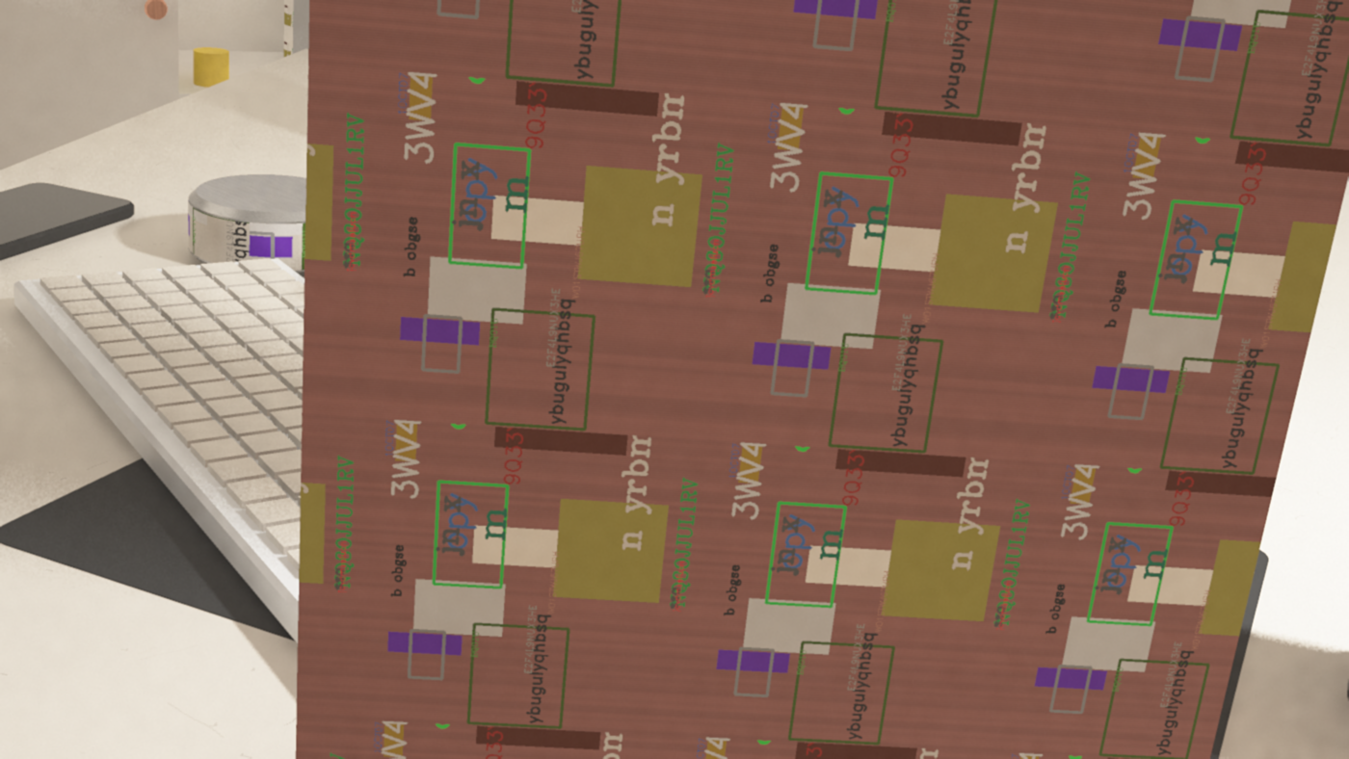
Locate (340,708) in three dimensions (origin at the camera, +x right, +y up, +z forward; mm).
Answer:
(-68, -67, 347)

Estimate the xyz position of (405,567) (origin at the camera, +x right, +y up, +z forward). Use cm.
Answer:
(-5.4, -3.7, 33.7)

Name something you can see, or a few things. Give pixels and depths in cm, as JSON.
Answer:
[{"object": "can", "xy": [249, 220], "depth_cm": 85.8}]

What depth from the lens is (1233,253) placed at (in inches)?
12.72

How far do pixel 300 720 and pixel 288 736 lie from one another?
145 mm

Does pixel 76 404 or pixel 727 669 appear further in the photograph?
pixel 76 404

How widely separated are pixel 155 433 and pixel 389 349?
35.0 cm

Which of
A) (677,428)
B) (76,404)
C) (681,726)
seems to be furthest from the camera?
(76,404)

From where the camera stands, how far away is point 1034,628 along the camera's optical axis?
0.35 m

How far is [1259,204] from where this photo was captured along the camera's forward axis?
320 millimetres

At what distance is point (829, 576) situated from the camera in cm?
34.3

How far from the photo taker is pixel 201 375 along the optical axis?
2.269 ft

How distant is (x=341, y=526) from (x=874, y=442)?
0.348 ft

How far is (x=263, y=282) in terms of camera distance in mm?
812

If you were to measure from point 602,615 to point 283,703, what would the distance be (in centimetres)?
19.3

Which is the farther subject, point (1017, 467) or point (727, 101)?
point (1017, 467)

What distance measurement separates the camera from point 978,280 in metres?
0.32

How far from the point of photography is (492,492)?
1.090 ft
